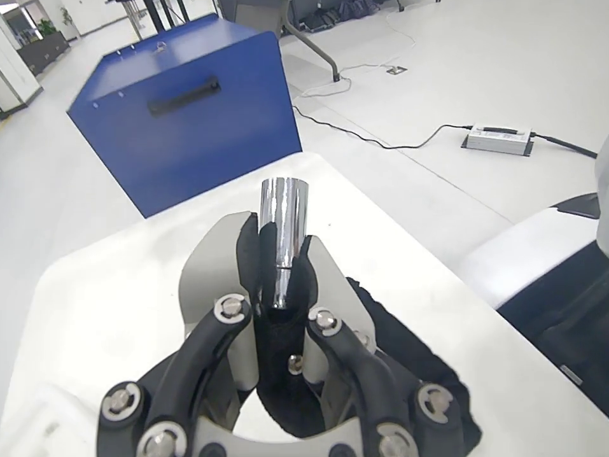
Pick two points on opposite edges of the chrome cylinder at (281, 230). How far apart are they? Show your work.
True size: about 5.5 cm
Edges: (278, 308), (284, 178)
Size in pixels = sqrt((284 - 278)^2 + (308 - 178)^2) = 130 px
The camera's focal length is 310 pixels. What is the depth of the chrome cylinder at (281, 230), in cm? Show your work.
Distance = focal length * true size / size in pixels = 310 * 5.5 / 130 = 13.1 cm
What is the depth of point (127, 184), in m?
0.635
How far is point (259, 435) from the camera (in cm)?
29.0
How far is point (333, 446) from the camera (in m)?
0.061
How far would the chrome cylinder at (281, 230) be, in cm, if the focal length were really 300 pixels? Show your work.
Distance = focal length * true size / size in pixels = 300 * 5.5 / 130 = 12.7 cm
